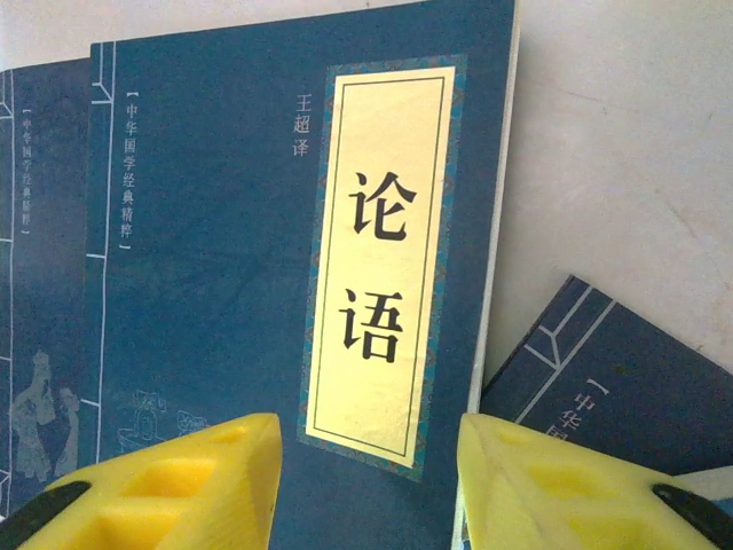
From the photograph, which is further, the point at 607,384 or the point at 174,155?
the point at 174,155

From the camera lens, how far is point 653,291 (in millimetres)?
102

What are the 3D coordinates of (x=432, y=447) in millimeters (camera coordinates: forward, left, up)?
(102, -16, -39)

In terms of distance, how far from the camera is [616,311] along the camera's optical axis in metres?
0.10

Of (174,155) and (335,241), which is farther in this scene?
(174,155)

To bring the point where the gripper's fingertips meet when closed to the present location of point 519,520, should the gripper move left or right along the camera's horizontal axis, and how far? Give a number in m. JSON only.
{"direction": "right", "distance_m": 0.020}

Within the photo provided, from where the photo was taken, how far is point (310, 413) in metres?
0.12

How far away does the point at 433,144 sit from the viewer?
0.326 ft

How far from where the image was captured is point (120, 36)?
0.16m

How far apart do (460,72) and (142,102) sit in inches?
3.84

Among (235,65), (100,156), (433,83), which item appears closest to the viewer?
(433,83)

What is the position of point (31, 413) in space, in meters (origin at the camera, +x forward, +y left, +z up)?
(0.180, 0.135, -0.056)

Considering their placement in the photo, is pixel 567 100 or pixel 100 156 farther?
pixel 100 156

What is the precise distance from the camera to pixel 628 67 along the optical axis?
102 millimetres

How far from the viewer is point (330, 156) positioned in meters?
0.11

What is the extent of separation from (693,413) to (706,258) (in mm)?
33

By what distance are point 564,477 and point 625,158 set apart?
0.240 feet

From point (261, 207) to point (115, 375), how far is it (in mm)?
78

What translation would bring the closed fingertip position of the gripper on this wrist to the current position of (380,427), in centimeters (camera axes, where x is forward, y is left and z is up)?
(1.3, -0.3, -0.3)

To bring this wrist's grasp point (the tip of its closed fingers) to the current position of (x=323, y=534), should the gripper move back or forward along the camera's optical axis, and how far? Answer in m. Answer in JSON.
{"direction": "forward", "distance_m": 0.021}

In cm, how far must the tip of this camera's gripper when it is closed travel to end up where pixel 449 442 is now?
1.9

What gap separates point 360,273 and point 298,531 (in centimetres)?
7.0

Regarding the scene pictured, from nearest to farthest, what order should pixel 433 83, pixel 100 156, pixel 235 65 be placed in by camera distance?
pixel 433 83, pixel 235 65, pixel 100 156

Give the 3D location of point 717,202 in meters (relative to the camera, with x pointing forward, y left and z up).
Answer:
(0.097, -0.077, 0.016)

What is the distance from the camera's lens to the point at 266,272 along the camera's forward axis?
11.9cm

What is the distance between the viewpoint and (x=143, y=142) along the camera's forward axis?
0.448ft
